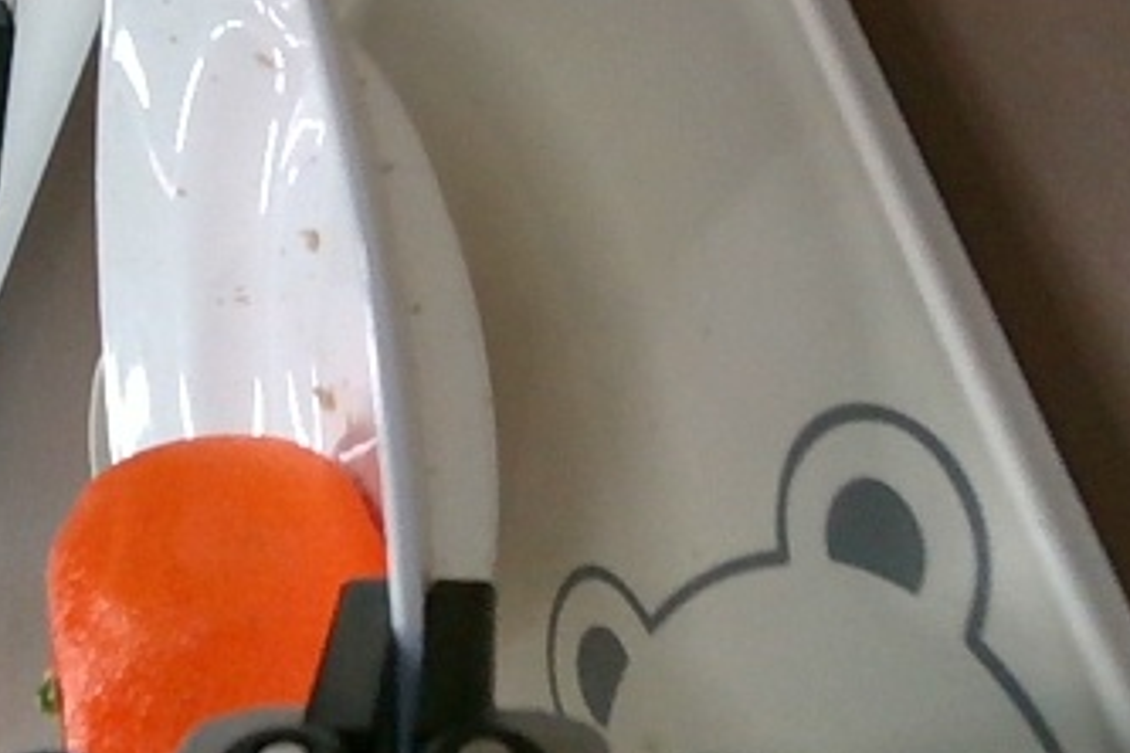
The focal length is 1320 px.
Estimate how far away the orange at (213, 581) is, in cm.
19.7
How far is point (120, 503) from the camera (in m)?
0.20
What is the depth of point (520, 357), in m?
0.24
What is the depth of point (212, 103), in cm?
25.2
